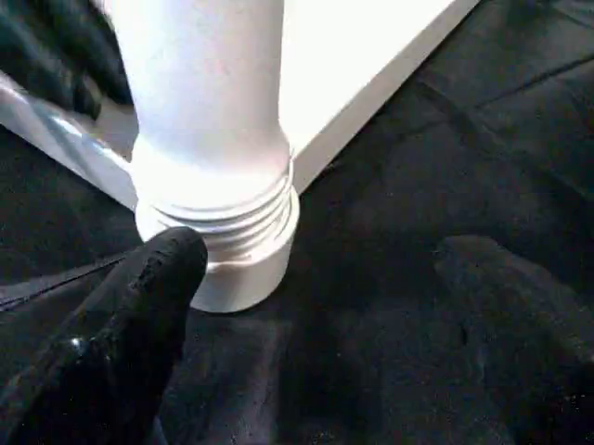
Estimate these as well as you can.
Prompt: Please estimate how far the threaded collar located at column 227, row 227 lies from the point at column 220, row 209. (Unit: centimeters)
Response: 0.6cm

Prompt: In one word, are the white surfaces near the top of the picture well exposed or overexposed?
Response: Overexposed

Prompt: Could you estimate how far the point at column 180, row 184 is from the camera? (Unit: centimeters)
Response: 10.7cm

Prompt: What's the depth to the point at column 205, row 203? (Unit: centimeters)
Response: 10.7cm

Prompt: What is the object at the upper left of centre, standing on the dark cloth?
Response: a white post with a ringed base

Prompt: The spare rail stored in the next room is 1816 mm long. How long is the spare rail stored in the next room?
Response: The spare rail is 1816 mm long.

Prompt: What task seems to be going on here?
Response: gripping or assembling a white part

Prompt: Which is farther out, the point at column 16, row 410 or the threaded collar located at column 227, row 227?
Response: the threaded collar located at column 227, row 227

